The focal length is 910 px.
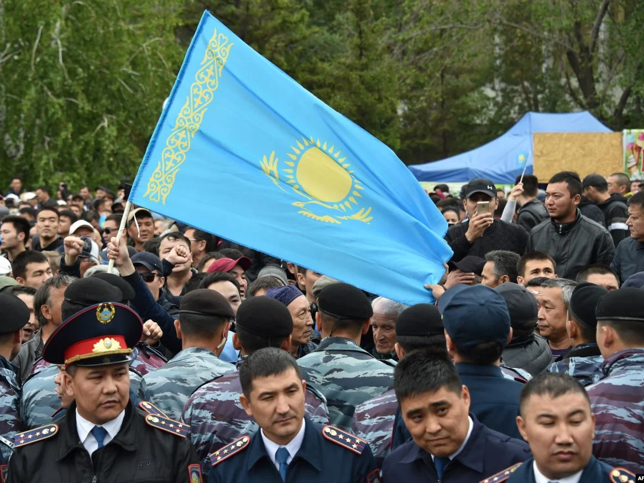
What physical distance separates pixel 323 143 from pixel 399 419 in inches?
93.3

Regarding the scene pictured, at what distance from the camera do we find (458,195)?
21.1m

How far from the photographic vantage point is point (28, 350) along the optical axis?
249 inches

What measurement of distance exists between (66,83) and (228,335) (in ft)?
65.1

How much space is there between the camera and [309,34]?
3634 cm

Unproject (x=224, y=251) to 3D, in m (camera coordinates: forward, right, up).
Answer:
(8.92, -0.95, -0.09)

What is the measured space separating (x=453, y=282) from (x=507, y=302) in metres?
2.16

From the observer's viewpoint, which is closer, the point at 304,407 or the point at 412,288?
the point at 304,407

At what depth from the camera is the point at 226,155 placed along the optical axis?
575 cm

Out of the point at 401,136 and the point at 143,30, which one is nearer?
the point at 143,30

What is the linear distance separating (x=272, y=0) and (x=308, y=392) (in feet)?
106

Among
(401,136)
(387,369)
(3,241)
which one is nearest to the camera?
(387,369)

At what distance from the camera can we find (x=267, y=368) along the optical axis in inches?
155

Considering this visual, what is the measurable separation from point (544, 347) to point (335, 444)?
1.99m

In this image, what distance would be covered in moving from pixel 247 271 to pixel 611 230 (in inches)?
164

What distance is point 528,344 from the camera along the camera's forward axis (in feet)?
17.6

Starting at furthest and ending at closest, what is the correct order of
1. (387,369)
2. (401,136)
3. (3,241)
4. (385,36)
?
(401,136), (385,36), (3,241), (387,369)

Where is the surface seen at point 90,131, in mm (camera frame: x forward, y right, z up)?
(25412, -6432, 3070)

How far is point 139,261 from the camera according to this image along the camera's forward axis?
7.41 m

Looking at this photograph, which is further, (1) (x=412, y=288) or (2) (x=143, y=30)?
(2) (x=143, y=30)

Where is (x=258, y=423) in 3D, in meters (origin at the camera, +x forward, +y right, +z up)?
(3.90, -0.27, -0.78)

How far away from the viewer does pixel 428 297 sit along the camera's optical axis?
217 inches

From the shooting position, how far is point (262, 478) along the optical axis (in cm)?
380
